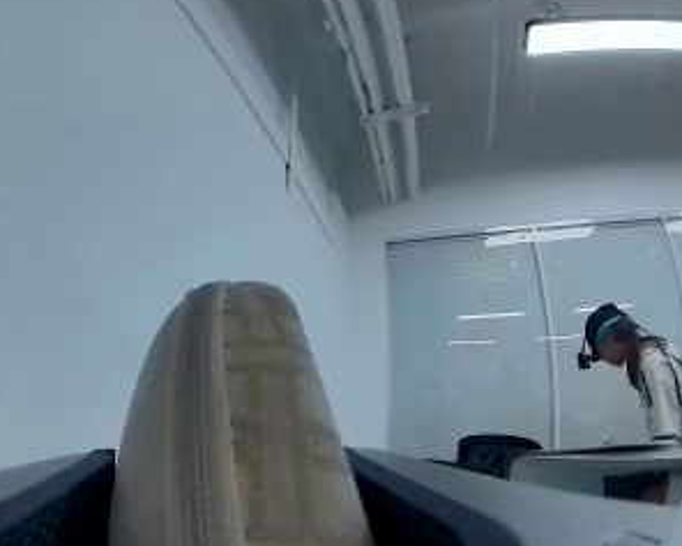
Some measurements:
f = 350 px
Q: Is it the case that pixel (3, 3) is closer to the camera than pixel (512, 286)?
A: Yes
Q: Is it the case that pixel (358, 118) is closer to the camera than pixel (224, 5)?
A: No
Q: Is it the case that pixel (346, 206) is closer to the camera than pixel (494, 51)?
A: No
